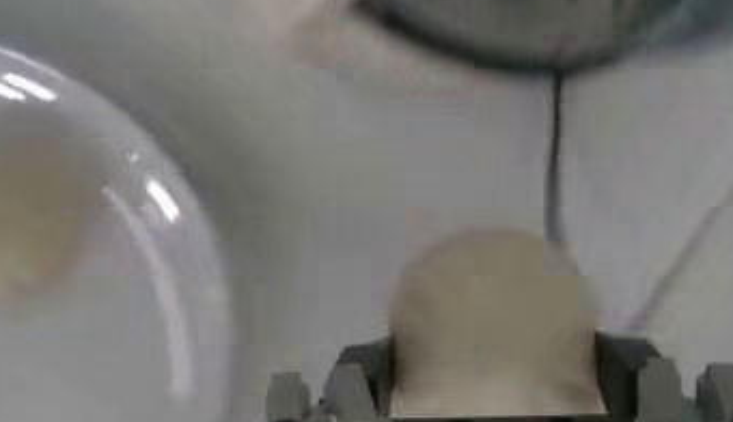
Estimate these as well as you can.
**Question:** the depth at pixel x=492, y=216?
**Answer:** 0.472 m

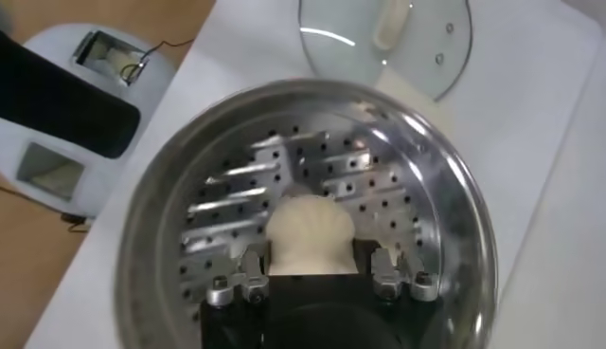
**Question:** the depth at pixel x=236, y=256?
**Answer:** 0.302 m

